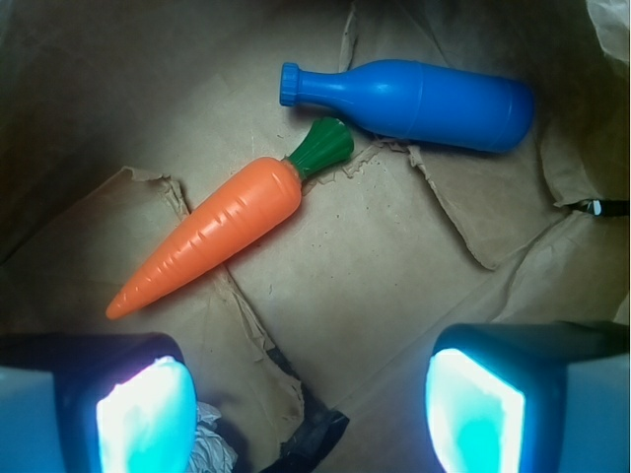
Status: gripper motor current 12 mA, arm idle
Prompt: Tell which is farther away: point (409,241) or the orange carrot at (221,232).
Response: point (409,241)

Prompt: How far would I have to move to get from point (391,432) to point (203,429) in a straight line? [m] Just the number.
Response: 0.086

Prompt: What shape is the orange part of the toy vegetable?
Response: A long, tapered cone

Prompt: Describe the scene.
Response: An orange toy carrot with a green top and a blue plastic bottle lie on creased, torn brown paper. Two gripper fingers with bright cyan glowing pads reach in from the bottom corners.

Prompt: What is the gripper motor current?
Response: 12 mA

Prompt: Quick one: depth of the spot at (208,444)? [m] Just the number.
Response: 0.123

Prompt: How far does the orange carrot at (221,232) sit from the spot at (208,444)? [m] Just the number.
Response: 0.084

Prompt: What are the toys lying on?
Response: Creased brown paper

